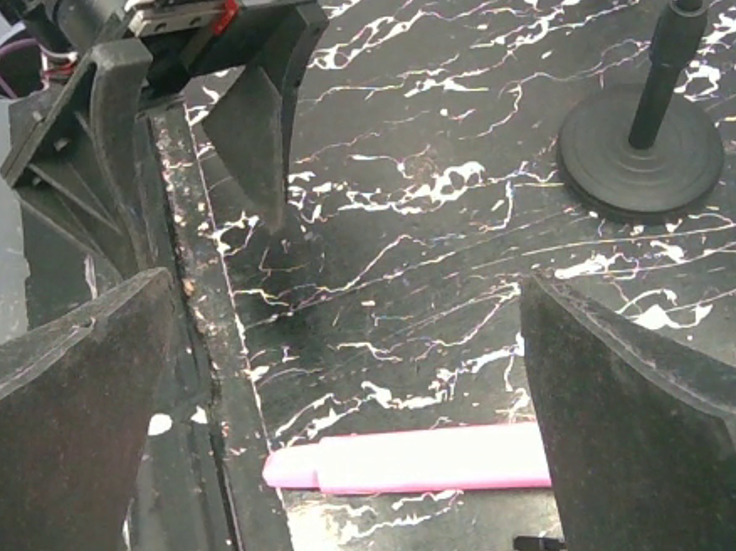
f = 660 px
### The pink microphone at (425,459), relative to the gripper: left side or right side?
right

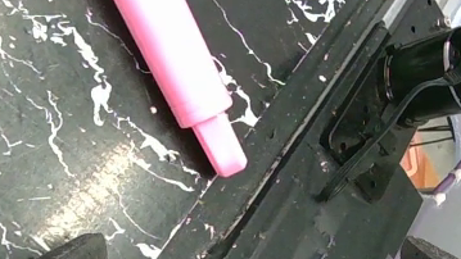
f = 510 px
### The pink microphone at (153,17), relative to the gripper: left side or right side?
left

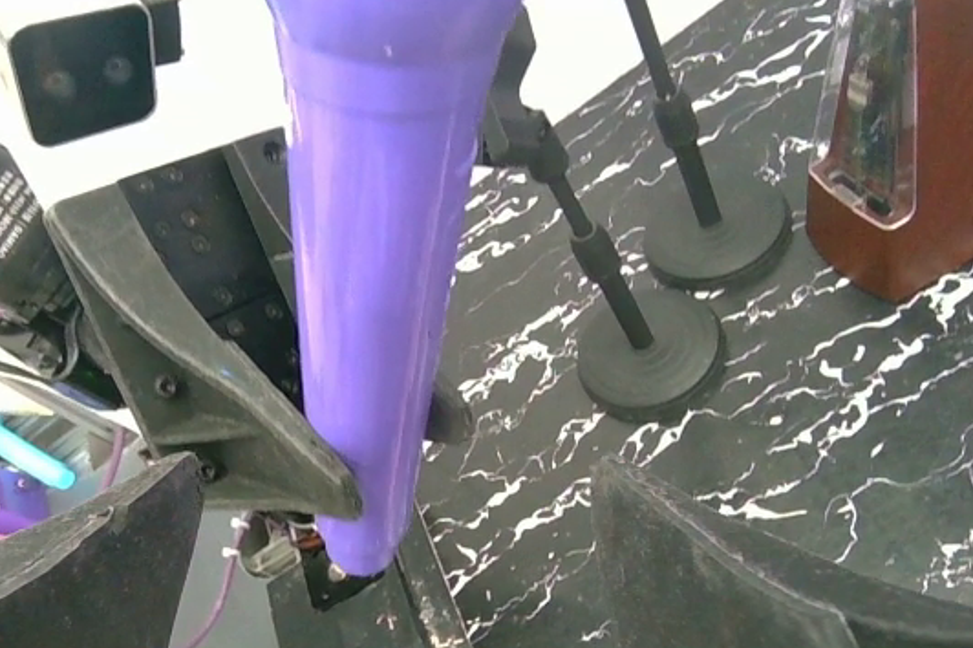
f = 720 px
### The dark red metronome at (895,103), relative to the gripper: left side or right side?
right

